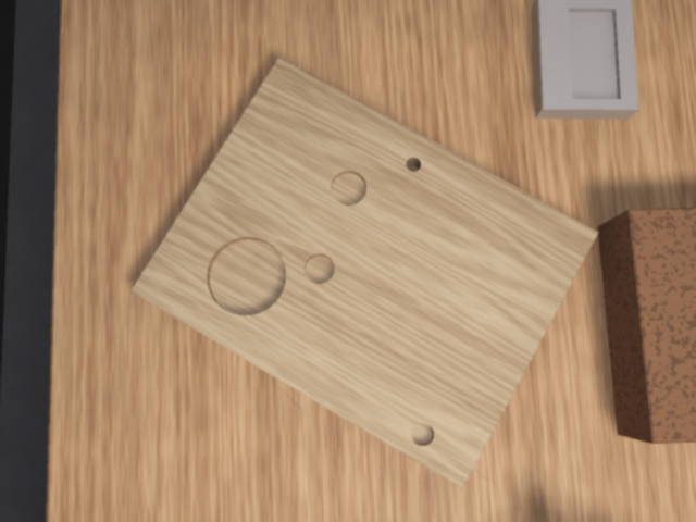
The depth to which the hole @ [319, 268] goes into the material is 5 mm.
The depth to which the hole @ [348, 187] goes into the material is 6 mm.
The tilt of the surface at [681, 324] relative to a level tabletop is 0 deg.
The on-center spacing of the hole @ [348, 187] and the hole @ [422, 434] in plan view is 129 mm.
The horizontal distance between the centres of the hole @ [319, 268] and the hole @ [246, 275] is 37 mm.
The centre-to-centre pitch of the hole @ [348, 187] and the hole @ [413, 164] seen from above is 36 mm.
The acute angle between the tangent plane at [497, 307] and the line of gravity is 90 deg.
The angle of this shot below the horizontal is 81 deg.
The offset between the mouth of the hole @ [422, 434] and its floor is 6 mm.
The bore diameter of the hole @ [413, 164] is 8 mm.
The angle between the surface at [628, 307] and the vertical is 0 deg.
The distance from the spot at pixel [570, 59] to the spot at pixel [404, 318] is 166 mm.
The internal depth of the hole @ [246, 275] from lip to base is 8 mm.
